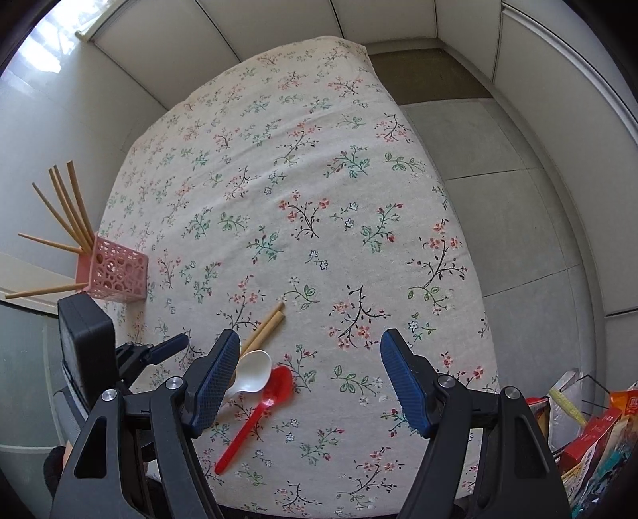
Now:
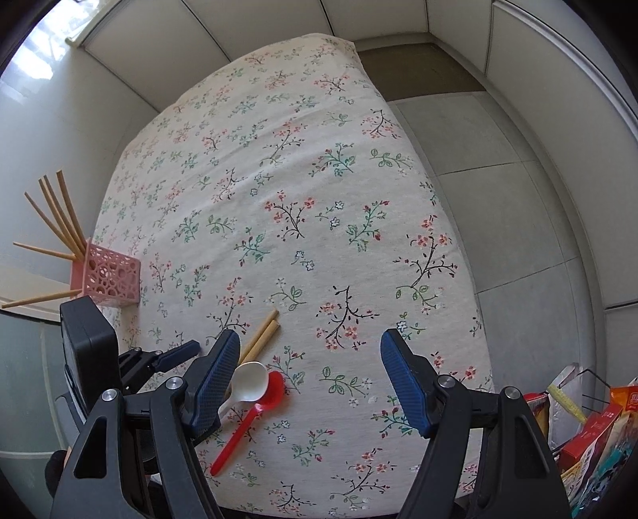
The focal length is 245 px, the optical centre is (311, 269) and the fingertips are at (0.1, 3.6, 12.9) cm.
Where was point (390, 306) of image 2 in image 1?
[402, 306]
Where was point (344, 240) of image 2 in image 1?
[358, 240]
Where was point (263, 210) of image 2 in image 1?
[277, 209]
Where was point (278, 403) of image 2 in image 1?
[288, 401]
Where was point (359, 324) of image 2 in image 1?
[372, 324]
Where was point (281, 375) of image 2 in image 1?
[291, 373]
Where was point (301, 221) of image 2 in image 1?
[316, 221]
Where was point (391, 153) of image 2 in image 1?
[404, 157]
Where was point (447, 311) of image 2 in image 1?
[457, 313]
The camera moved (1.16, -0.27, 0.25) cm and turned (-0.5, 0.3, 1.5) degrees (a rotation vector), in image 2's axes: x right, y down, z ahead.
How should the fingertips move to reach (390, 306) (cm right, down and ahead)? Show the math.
Same point in image 1: (402, 306)
Lens distortion: too large to triangulate
Estimated depth ≈ 19.8 cm
Right of the camera ≈ 6.6 cm
Down from the camera ≈ 3.1 cm
Offset = (right, down, depth) - fingertips = (6.6, 3.1, 19.8) - (0.1, 3.6, 12.9) = (6.5, -0.5, 6.9) cm
Would the fingertips close on that exact spot? no
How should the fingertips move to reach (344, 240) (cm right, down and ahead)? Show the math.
Same point in image 1: (358, 240)
Lens distortion: small
Without the rotation = (358, 240) rotated by (0.5, -0.3, -1.5) degrees = (356, 237)
Disparity in x = 356 - 344 = 12 px
Pixels from centre = 356 - 311 = 45 px
Depth = (focal length * move right - pixels from centre * move ahead) / disparity = (245 * 1.16 - 45 * 0.25) / 12 = (284.2 - 11.25) / 12 = 272.95 / 12 = 22.7 cm
Right of the camera = (x - centre x) * depth / focal length = (344 - 311) * 22.7 / 245 = 3.1 cm
Down from the camera = (y - centre y) * depth / focal length = (240 - 269) * 22.7 / 245 = -2.7 cm
Offset = (right, down, depth) - fingertips = (3.1, -2.7, 22.7) - (0.1, 3.6, 12.9) = (3.0, -6.3, 9.8) cm
Would the fingertips close on that exact spot? no
